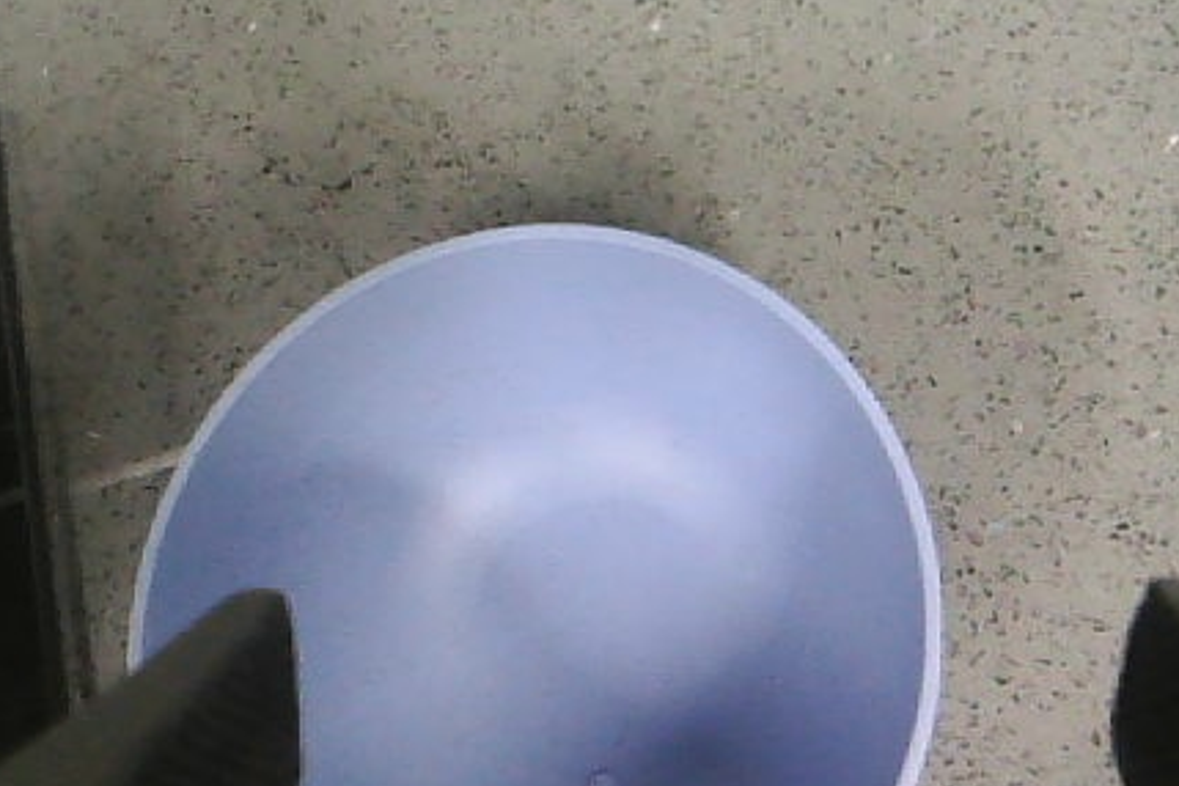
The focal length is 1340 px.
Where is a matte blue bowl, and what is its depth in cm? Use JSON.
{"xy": [586, 518], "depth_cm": 31.8}
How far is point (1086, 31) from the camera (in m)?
0.352
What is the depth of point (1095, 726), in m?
0.299
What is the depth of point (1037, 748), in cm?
29.9
